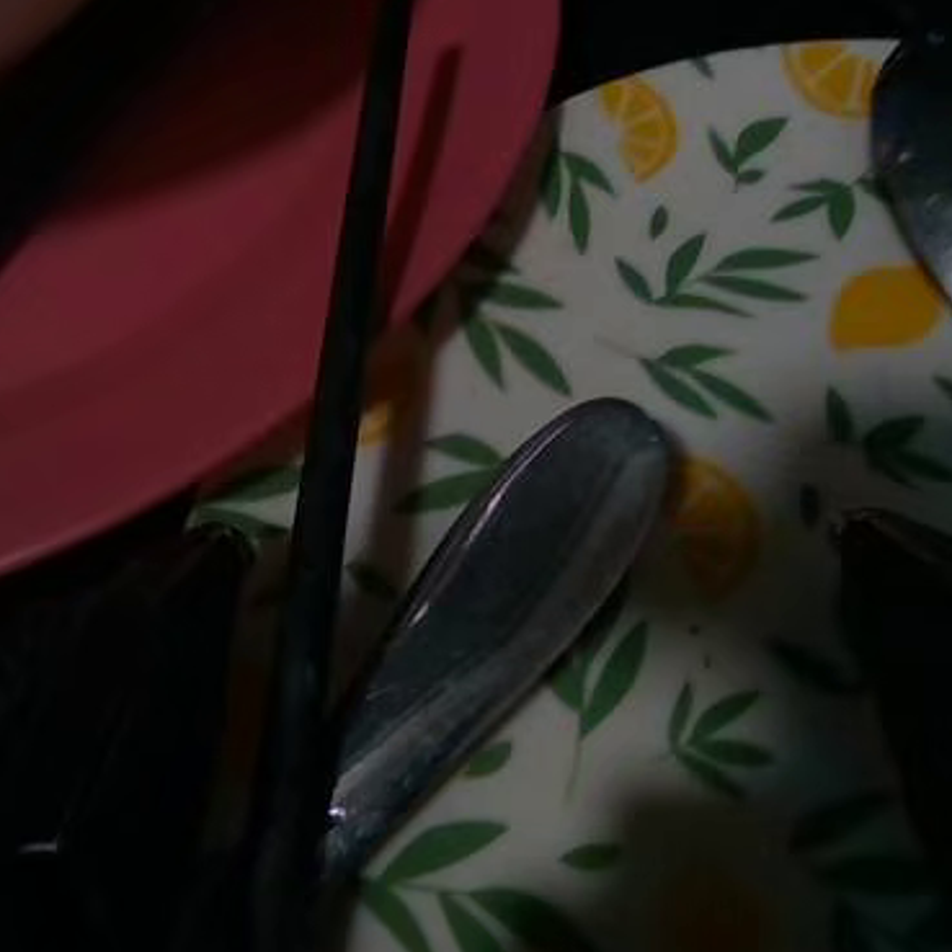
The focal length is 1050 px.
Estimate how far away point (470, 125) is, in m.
0.154
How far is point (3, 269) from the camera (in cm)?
15.3
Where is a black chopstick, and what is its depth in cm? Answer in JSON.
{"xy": [295, 764], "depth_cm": 9.0}
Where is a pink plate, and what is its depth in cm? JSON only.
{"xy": [145, 344], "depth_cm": 14.2}
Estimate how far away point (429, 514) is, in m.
0.128
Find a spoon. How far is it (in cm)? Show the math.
Pixel: (540, 550)
Endpoints: (337, 786), (651, 424)
Apparent span = √((651 - 337)² + (786 - 424)²) = 479 px
Physical span ≈ 5.3 cm
Distance = focal length × physical span / apparent span = 1050 × 5.3 / 479 = 11.6 cm
